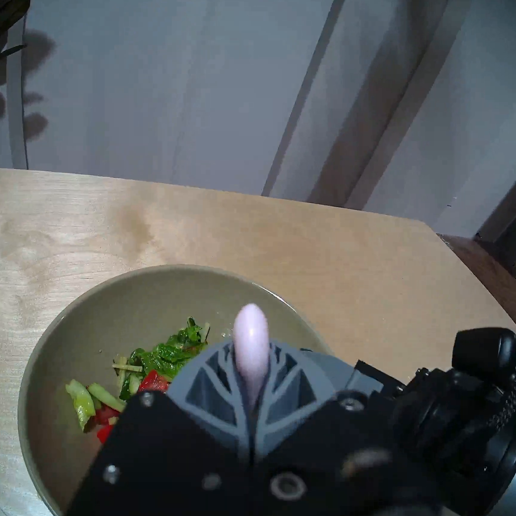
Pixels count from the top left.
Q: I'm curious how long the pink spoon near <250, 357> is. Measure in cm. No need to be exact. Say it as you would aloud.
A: four centimetres
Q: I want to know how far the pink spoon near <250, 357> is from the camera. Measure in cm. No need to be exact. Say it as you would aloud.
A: ten centimetres
